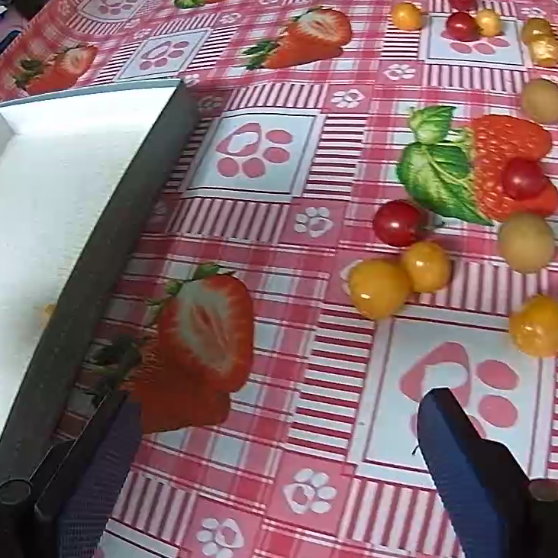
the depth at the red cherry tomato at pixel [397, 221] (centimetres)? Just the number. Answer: 19.5
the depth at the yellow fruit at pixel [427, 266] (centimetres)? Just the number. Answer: 18.1
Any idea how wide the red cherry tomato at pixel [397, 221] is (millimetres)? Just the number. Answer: 21
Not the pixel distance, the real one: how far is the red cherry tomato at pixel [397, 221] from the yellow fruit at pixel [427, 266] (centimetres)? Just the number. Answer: 2.5
